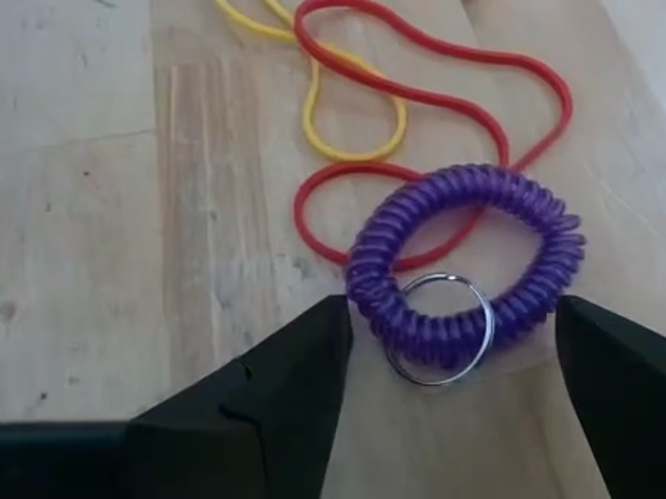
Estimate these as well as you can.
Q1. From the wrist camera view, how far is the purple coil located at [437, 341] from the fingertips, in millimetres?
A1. 8

